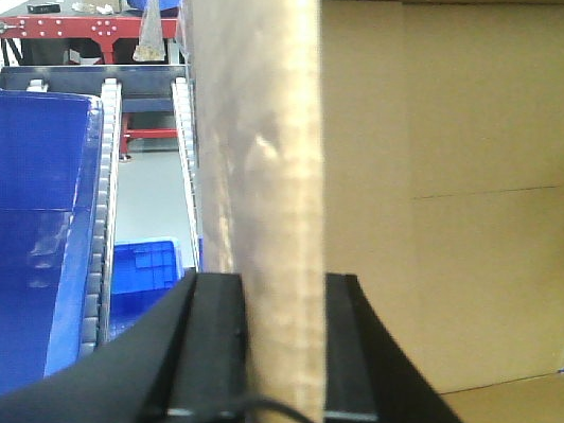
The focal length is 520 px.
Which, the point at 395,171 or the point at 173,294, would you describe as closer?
the point at 173,294

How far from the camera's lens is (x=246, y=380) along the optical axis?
0.08 metres

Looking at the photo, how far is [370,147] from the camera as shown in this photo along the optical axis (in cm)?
33.6

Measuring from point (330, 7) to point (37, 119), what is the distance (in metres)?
0.49

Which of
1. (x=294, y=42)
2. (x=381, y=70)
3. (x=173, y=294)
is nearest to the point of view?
(x=294, y=42)

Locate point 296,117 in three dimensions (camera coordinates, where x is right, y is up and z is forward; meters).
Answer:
(0.002, 0.014, 0.079)

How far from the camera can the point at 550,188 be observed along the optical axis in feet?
1.23

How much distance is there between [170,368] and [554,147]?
36.2cm

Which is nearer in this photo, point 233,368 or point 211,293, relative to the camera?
point 233,368

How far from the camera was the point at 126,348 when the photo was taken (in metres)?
0.08

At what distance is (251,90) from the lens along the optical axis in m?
0.10

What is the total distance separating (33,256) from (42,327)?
12.0cm

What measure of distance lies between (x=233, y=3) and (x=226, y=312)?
63mm

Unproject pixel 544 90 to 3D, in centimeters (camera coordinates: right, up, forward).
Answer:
(17.7, 8.2, 36.3)

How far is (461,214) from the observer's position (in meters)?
0.36

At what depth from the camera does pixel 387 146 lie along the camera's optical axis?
0.34 metres

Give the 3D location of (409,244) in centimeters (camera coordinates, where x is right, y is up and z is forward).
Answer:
(8.3, -2.1, 34.7)

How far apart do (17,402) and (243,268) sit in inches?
1.99

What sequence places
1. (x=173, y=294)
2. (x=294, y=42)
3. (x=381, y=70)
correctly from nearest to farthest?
1. (x=294, y=42)
2. (x=173, y=294)
3. (x=381, y=70)

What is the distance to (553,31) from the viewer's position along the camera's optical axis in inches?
14.30

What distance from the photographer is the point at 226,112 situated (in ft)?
0.41

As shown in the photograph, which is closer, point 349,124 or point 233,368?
point 233,368
